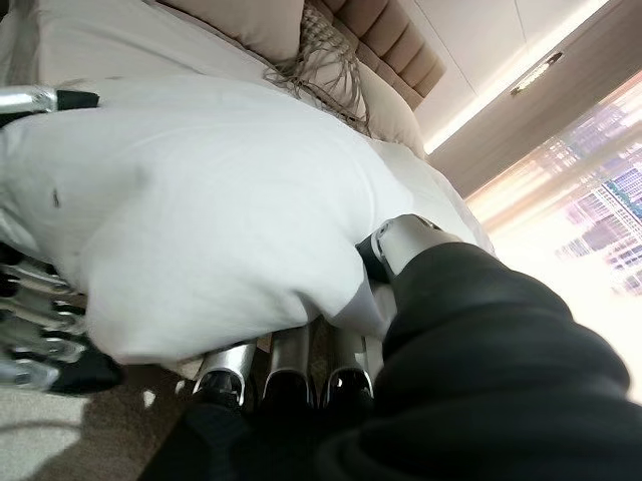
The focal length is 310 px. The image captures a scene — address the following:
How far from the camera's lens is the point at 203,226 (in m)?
0.093

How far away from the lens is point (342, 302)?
0.108 m

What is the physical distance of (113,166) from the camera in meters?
0.095

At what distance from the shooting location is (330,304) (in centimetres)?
10.8

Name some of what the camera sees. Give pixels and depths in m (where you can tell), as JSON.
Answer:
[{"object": "headboard", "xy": [401, 51]}, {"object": "fringed beige cushion", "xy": [252, 20]}, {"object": "pillow", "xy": [202, 221], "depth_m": 0.093}]

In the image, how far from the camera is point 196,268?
94mm
